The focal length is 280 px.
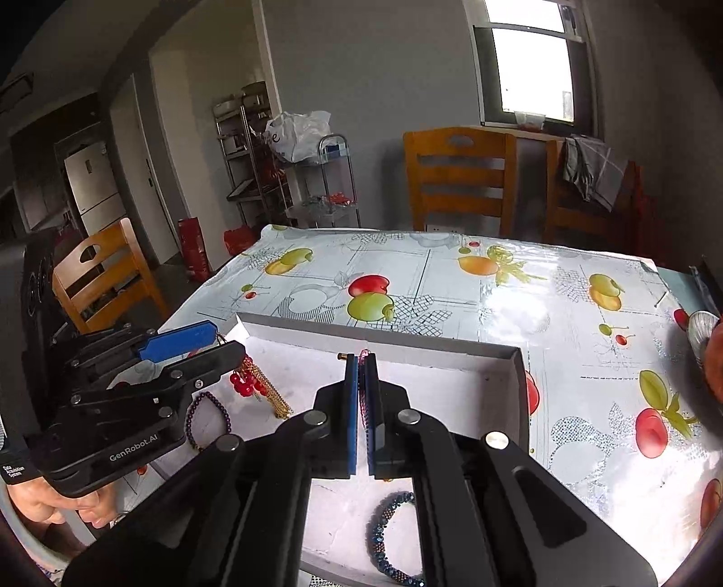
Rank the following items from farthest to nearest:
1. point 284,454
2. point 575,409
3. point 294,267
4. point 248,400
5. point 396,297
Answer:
point 294,267 → point 396,297 → point 248,400 → point 575,409 → point 284,454

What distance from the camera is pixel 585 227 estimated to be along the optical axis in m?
0.735

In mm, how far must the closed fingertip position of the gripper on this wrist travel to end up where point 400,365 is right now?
125

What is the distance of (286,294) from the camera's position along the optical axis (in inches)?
14.72

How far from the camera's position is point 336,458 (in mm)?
68

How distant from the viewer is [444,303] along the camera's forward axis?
0.313m

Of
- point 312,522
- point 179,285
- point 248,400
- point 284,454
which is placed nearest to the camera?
point 284,454

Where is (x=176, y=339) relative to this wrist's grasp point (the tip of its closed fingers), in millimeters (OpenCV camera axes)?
(-122, -8, 26)

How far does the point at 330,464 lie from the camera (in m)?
0.067

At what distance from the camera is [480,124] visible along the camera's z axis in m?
0.866

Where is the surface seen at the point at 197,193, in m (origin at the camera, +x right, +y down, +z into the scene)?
(-1.312, -0.847, 1.898)

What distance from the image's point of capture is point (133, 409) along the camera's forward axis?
0.277 ft

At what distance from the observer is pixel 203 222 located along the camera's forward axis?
2.016 m

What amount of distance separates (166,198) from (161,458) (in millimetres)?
2490

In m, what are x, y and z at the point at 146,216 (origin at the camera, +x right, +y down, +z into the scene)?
(-2.387, -0.906, 2.376)

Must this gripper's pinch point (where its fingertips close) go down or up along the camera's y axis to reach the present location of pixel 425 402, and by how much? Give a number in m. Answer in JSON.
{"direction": "down", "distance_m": 0.050}

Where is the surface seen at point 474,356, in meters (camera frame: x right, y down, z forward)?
(0.097, 0.050, 0.214)

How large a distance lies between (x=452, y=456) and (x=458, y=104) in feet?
3.851

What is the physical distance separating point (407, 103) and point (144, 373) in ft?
3.911

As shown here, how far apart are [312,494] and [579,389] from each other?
0.243 m

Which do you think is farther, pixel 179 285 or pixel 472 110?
pixel 179 285

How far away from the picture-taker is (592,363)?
0.653 ft

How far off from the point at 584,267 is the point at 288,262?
47.5 cm

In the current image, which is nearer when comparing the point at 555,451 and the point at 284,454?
the point at 284,454

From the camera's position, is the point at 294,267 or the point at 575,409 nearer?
the point at 575,409

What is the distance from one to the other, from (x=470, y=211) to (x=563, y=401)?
2.988 feet

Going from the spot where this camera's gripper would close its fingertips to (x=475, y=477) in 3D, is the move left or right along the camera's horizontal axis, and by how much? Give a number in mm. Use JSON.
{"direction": "right", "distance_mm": 32}
